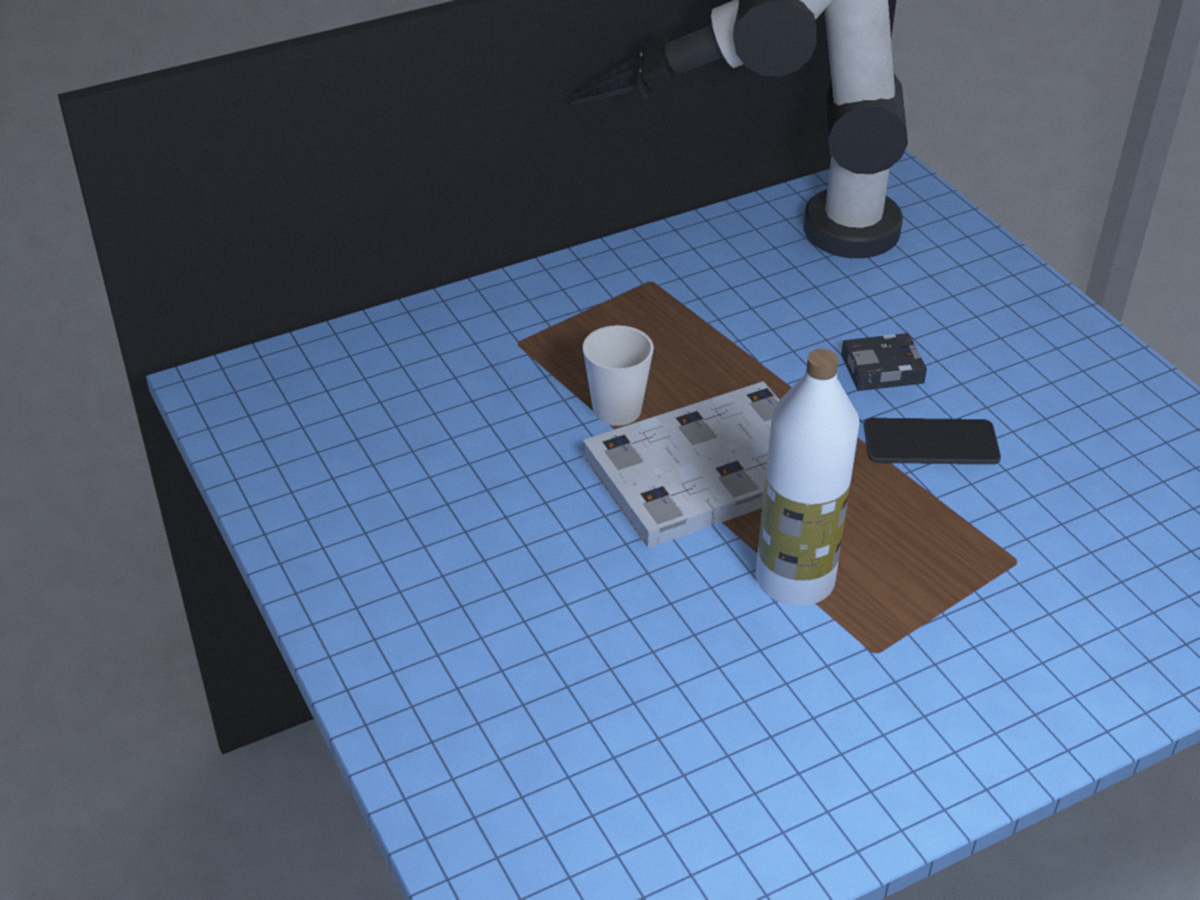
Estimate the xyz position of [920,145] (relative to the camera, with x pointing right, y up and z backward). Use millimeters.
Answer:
(800, 760, -4074)

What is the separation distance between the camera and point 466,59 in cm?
208.7

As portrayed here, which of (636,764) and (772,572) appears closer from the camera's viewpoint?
(636,764)

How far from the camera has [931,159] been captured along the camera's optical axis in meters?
4.027

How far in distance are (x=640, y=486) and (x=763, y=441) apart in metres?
0.166

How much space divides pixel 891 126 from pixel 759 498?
0.566 m

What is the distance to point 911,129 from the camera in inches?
162.56

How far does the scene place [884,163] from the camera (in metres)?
2.150

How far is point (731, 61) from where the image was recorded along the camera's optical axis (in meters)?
2.078

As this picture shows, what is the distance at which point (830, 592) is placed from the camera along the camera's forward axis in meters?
1.786

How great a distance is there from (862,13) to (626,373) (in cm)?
55.1

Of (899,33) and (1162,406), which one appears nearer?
(1162,406)

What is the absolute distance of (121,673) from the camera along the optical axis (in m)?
2.811

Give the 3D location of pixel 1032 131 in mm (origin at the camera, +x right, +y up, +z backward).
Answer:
(1093, 805, -4125)

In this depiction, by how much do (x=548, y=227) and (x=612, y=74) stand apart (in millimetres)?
254

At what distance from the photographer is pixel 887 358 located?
2.046 metres

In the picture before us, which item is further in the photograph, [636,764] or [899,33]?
[899,33]
